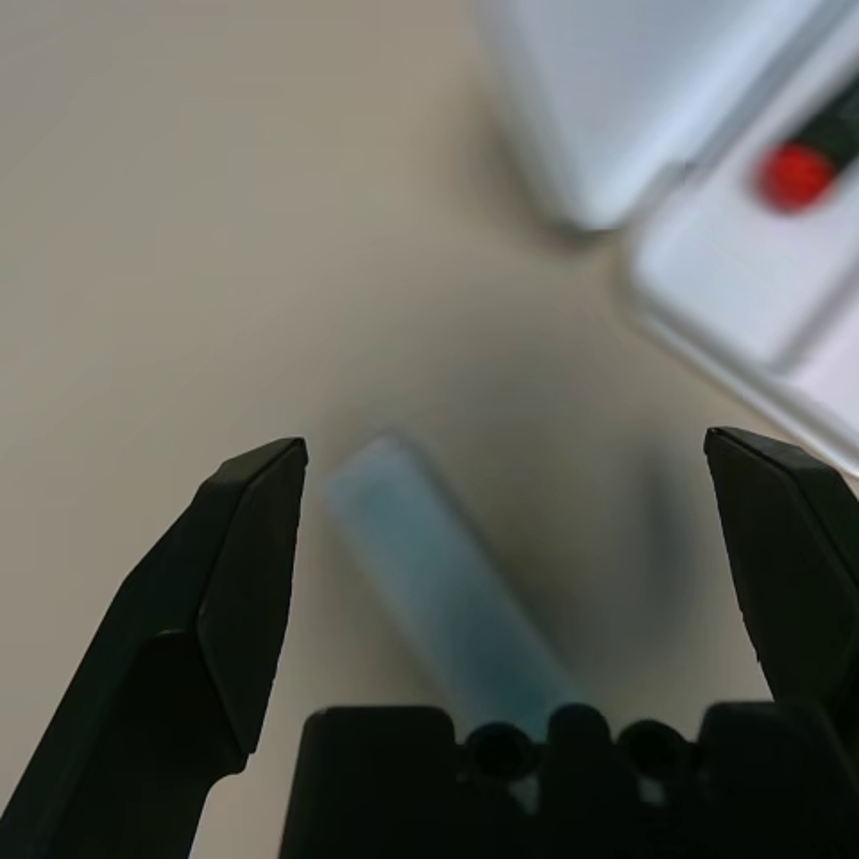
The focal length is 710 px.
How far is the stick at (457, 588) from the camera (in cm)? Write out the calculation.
Actual span ≈ 2.8 cm
Endpoints: (399, 626), (494, 566)
Apparent span = √((494 - 399)² + (626 - 566)²) = 112 px
Distance from the camera = focal length × actual span / apparent span = 710 × 2.8 / 112 = 17.7 cm
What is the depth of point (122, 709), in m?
0.07
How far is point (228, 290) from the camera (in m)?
0.20
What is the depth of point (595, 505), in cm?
17.0
